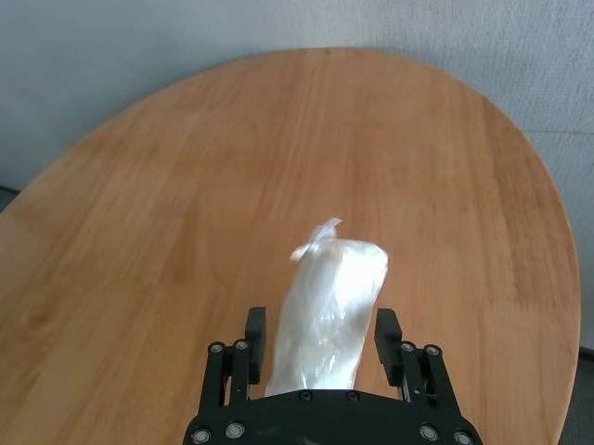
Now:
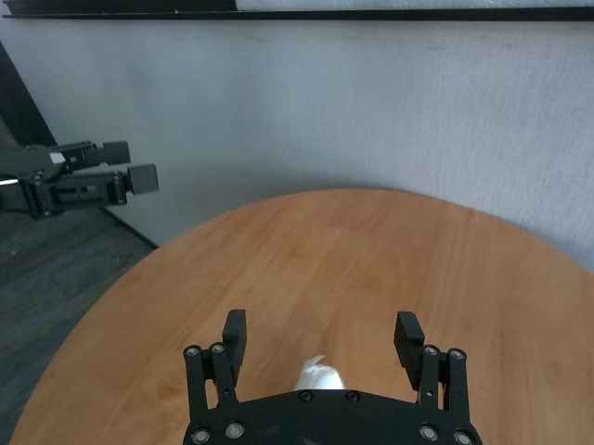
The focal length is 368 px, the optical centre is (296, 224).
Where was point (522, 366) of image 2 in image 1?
[372, 178]
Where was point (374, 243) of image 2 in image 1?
[232, 114]
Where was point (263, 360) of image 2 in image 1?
[128, 260]
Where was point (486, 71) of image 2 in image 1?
out of view
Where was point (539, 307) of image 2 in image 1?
[391, 118]
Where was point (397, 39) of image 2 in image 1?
out of view
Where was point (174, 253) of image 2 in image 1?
[35, 194]
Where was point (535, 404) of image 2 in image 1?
[383, 207]
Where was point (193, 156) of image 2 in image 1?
[64, 97]
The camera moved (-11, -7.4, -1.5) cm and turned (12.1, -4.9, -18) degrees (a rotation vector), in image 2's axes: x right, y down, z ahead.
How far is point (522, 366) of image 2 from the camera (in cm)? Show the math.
Same point in image 1: (372, 178)
Lens distortion: small
With the camera's turn undone = (372, 178) rotated by (-12.1, 4.9, 18) degrees = (404, 286)
Disparity in x = 404 - 522 = -118 px
Pixels from centre = 404 - 296 = 108 px
Depth = (focal length × move right - pixels from centre × move ahead) / disparity = (368 × (-11) - 108 × (-1.5)) / (-118) = (-4048 - (-162)) / (-118) = -3886 / (-118) = 32.9 cm
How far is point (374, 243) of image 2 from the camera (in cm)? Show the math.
Same point in image 1: (232, 114)
Lens distortion: small
With the camera's turn undone = (232, 114) rotated by (-12.1, 4.9, 18) degrees = (289, 185)
Disparity in x = 289 - 374 = -85 px
Pixels from centre = 289 - 296 = -7 px
Depth = (focal length × move right - pixels from centre × move ahead) / disparity = (368 × (-11) - (-7) × (-1.5)) / (-85) = (-4048 - 10.5) / (-85) = -4058.5 / (-85) = 47.7 cm
